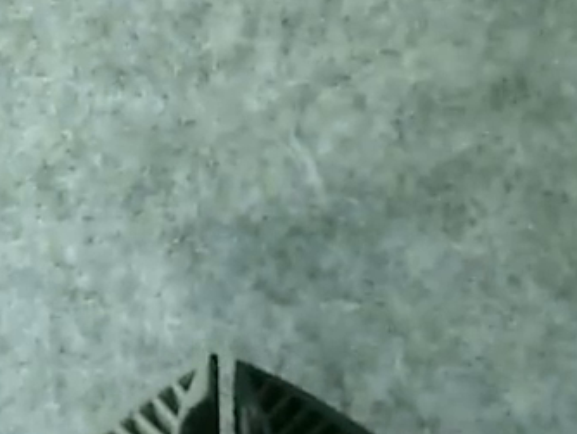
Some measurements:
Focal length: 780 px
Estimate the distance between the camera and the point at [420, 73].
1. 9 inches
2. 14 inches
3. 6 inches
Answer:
3
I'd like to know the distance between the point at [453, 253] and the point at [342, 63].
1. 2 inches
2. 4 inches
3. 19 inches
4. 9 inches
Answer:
1
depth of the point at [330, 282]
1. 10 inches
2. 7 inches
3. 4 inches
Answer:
2
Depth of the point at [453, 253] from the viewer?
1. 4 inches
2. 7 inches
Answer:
2
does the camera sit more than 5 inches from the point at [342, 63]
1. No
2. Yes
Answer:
2
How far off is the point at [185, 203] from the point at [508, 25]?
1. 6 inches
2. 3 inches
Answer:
2
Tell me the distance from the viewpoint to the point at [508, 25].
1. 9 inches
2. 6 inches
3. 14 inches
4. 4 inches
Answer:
2
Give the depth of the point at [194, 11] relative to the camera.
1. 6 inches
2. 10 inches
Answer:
1
